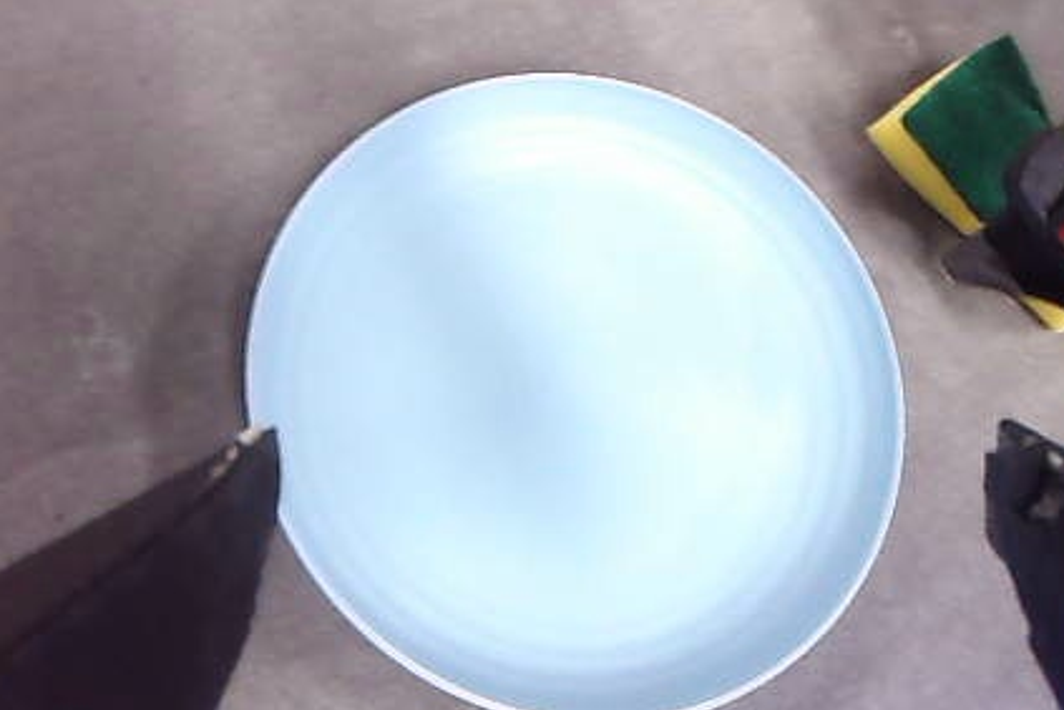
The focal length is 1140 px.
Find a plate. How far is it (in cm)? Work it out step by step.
Position in the image: (577, 401)
Opposite edges: (247, 401), (901, 401)
Size in the image = 901 - 247 = 654 px
Real size ≈ 20.3 cm
Depth = focal length · real size / size in the image = 1140 · 20.3 / 654 = 35.4 cm
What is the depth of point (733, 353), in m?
0.382
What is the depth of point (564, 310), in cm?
37.2
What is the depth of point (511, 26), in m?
0.420
